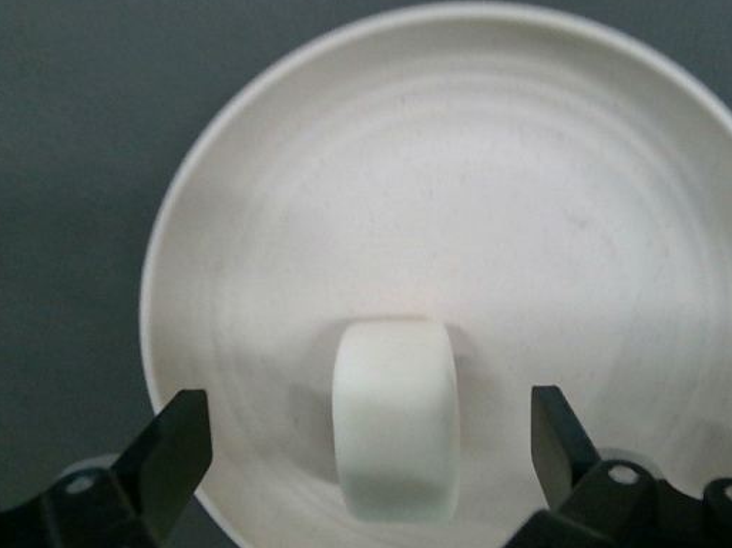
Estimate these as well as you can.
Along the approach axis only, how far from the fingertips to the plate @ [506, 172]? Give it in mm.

~21 millimeters

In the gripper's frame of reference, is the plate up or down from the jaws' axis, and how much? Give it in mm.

Up 74 millimeters

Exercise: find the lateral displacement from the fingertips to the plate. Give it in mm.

Right 42 millimeters

